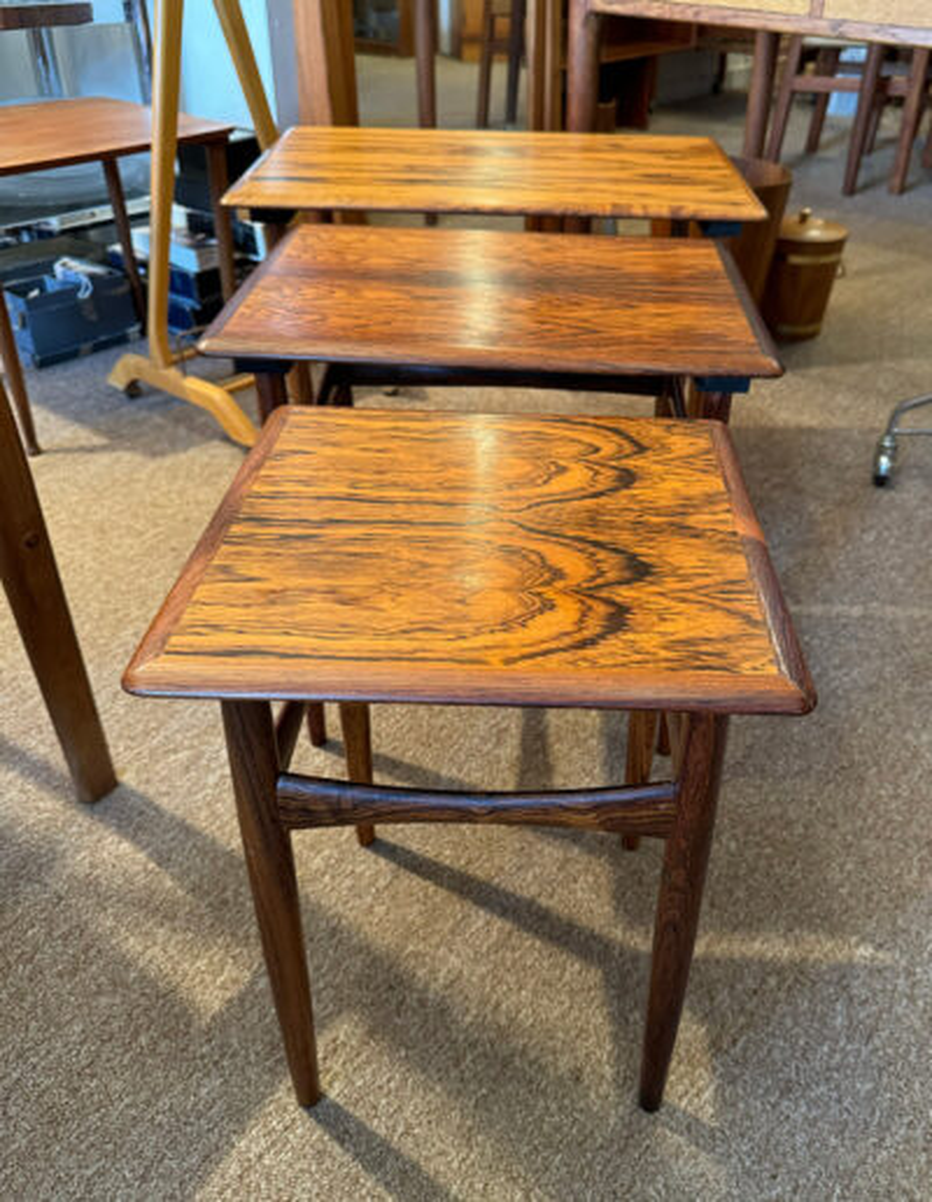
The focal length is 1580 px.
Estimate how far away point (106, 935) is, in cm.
152.8
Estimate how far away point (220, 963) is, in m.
1.495
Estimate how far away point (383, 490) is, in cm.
123.8
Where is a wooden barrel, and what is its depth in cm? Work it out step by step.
Position in the image: (802, 276)
Edge pixels: (786, 341), (816, 217)
Apparent size = √((816 - 786)² + (341 - 217)²) = 128 px
Real size ≈ 23.2 cm
Depth = focal length × real size / apparent size = 1580 × 23.2 / 128 = 286.4 cm
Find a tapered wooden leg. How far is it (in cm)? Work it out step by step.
Position in the image: (273, 884)
Edge pixels: (241, 702), (311, 1102)
Apparent size = √((311 - 241)² + (1102 - 702)²) = 406 px
Real size ≈ 31.2 cm
Depth = focal length × real size / apparent size = 1580 × 31.2 / 406 = 121.4 cm
